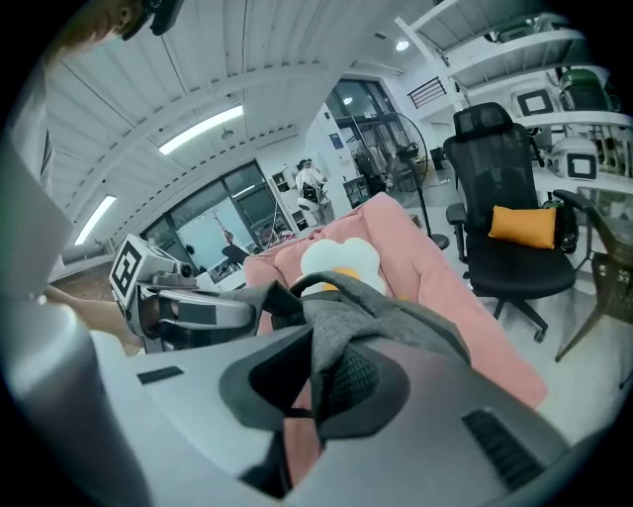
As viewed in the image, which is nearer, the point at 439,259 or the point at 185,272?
the point at 185,272

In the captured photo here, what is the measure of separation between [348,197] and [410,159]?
256.3 centimetres

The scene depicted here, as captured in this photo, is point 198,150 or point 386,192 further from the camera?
point 386,192

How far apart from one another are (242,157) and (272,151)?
72.7cm

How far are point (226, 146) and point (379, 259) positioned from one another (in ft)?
12.34

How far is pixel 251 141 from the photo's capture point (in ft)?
9.26

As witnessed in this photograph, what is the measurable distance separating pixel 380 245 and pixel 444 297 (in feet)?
0.83

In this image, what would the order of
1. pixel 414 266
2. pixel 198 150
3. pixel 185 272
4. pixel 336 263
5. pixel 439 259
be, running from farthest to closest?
pixel 198 150
pixel 336 263
pixel 414 266
pixel 439 259
pixel 185 272

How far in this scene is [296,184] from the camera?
2988 millimetres

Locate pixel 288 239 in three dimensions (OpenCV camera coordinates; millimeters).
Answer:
(-746, -335, 3506)

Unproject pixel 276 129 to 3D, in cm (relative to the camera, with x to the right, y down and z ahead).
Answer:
(-101.6, -291.4, 285.9)

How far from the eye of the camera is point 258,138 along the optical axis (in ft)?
9.37

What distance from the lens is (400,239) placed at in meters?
0.44

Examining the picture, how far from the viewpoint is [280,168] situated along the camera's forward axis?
328.9cm

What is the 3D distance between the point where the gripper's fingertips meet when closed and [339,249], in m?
0.40

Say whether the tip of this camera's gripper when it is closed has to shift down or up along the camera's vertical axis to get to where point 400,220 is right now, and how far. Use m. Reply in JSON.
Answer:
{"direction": "up", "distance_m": 0.160}

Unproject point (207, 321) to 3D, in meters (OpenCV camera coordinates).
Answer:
(-0.113, 0.069, 0.123)

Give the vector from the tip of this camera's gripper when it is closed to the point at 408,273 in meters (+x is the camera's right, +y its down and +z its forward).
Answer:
(0.277, 0.009, 0.307)

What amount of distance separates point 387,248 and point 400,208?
146 millimetres

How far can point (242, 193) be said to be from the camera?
3.32 metres

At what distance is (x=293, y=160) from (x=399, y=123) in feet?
16.91

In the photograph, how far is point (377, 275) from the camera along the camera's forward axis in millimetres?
462

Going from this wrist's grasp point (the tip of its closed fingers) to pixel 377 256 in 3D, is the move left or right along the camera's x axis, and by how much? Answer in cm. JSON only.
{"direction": "right", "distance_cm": 19.4}

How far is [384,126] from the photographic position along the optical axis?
4.39 meters

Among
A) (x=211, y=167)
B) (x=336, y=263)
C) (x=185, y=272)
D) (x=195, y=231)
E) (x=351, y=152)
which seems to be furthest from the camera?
(x=351, y=152)

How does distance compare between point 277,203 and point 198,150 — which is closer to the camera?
point 198,150

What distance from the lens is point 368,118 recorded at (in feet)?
13.25
